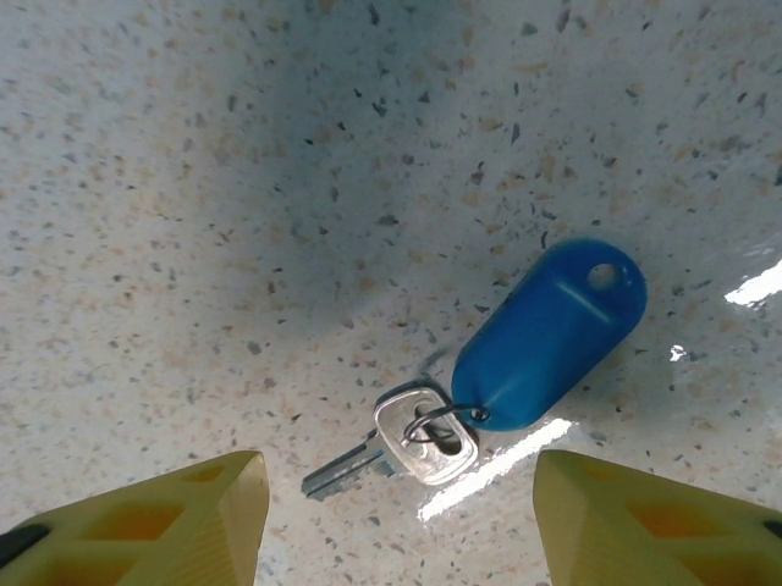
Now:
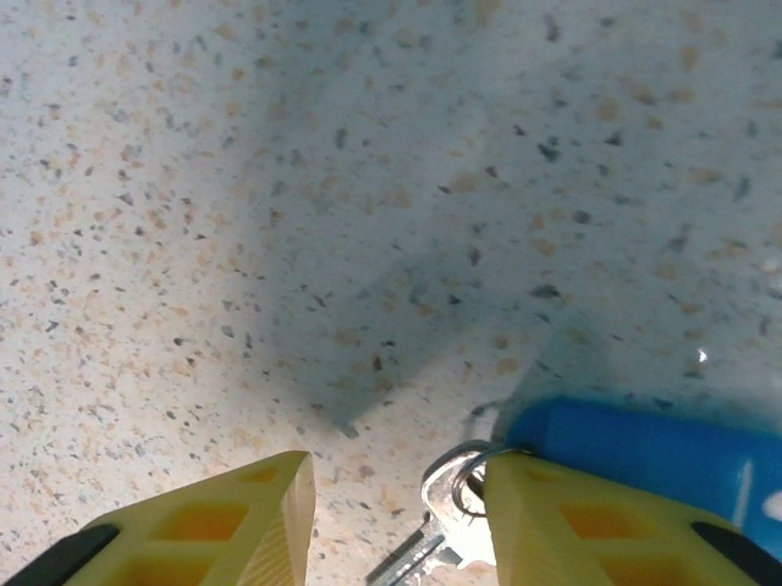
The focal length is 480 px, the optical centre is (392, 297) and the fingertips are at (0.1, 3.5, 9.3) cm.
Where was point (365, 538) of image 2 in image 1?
[273, 444]
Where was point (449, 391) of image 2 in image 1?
[326, 308]
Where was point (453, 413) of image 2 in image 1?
[331, 327]
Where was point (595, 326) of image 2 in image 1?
[427, 247]
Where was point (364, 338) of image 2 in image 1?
[259, 266]
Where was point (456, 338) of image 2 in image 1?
[327, 262]
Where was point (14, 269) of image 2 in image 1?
out of view
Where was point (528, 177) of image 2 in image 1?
[367, 130]
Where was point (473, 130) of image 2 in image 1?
[325, 93]
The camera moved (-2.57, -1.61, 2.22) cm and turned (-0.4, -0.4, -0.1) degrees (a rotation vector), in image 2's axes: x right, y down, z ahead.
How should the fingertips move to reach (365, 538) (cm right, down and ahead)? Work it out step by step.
Same point in image 1: (273, 444)
Lens distortion: small
Without the rotation = (273, 444) rotated by (0.4, 0.4, 0.1) degrees = (277, 440)
Disparity in y = 440 - 538 = -98 px
Pixels from centre = 440 - 297 = 143 px
Depth = (focal length * move down - pixels from centre * move ahead) / disparity = (480 * (-1.61) - 143 * 2.22) / (-98) = (-772.8 - 317.46) / (-98) = -1090.26 / (-98) = 11.1 cm
Right of the camera = (x - centre x) * depth / focal length = (365 - 392) * 11.1 / 480 = -0.6 cm
Down from the camera = (y - centre y) * depth / focal length = (538 - 297) * 11.1 / 480 = 5.6 cm
Offset = (right, down, depth) - fingertips = (-0.6, 5.6, 11.1) - (0.1, 3.5, 9.3) = (-0.7, 2.1, 1.8) cm
Between the fingers? no
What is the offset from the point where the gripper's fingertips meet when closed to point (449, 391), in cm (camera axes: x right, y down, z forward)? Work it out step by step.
Same point in image 1: (326, 308)
Lens distortion: small
Without the rotation = (326, 308) rotated by (0.4, 0.4, 0.1) degrees = (329, 305)
Disparity in x = 329 - 449 = -120 px
Pixels from centre = 329 - 392 = -63 px
Depth = (focal length * move right - pixels from centre * move ahead) / disparity = (480 * (-2.57) - (-63) * 2.22) / (-120) = (-1233.6 - (-139.86)) / (-120) = -1093.74 / (-120) = 9.1 cm
Right of the camera = (x - centre x) * depth / focal length = (449 - 392) * 9.1 / 480 = 1.1 cm
Down from the camera = (y - centre y) * depth / focal length = (391 - 297) * 9.1 / 480 = 1.8 cm
Offset = (right, down, depth) - fingertips = (1.1, 1.8, 9.1) - (0.1, 3.5, 9.3) = (1.0, -1.7, -0.2) cm
Between the fingers? maybe
